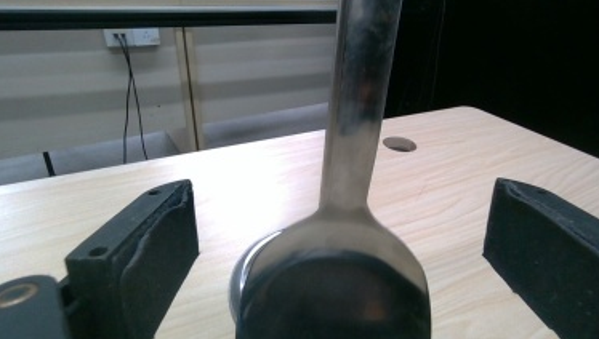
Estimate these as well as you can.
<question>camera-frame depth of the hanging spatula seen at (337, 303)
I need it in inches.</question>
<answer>4in</answer>
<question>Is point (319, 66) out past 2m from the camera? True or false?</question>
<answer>false</answer>
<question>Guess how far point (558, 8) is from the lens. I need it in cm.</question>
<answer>109cm</answer>
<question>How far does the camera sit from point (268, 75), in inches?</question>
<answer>61in</answer>
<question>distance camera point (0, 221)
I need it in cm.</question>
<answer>32cm</answer>
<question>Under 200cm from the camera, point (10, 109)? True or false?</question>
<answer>true</answer>
